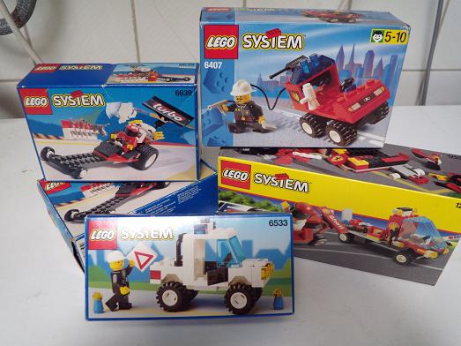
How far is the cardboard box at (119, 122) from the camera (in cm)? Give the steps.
Endpoints: (24, 117), (198, 116)
Physical size ≈ 16.1 cm
Size in the image = √((198 - 24)² + (117 - 116)²) = 174 px
Focal length ≈ 370 px
Distance = focal length · physical size / size in the image = 370 · 16.1 / 174 = 34.2 cm
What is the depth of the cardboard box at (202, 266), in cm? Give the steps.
Endpoints: (84, 267), (293, 265)
Physical size ≈ 16.0 cm
Size in the image = √((293 - 84)² + (267 - 265)²) = 209 px
Distance = focal length · physical size / size in the image = 370 · 16.0 / 209 = 28.3 cm
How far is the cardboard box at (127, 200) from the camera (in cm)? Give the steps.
Endpoints: (47, 212), (217, 195)
Physical size ≈ 17.1 cm
Size in the image = √((217 - 47)² + (212 - 195)²) = 171 px
Distance = focal length · physical size / size in the image = 370 · 17.1 / 171 = 37.0 cm
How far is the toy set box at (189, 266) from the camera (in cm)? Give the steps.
Endpoints: (85, 267), (293, 264)
Physical size ≈ 16.0 cm
Size in the image = √((293 - 85)² + (267 - 264)²) = 208 px
Distance = focal length · physical size / size in the image = 370 · 16.0 / 208 = 28.5 cm
